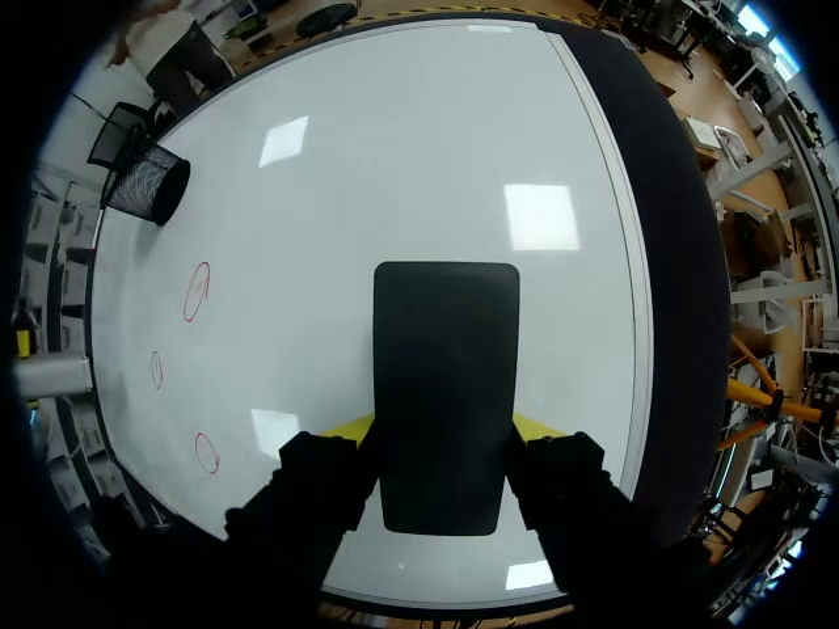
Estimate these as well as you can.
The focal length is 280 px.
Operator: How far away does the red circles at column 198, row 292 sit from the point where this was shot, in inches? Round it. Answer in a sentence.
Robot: The camera is separated from the red circles at column 198, row 292 by 7 inches.
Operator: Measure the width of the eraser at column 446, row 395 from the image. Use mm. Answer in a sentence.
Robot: The eraser at column 446, row 395 has a width of 47 millimetres.
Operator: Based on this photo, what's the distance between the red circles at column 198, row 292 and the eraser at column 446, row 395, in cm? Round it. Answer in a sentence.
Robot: Measured in 3D, the distance from the red circles at column 198, row 292 to the eraser at column 446, row 395 is 23 centimetres.
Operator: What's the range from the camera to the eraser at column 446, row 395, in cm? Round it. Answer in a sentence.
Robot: Along the camera's viewing axis, the eraser at column 446, row 395 is 9 centimetres out.
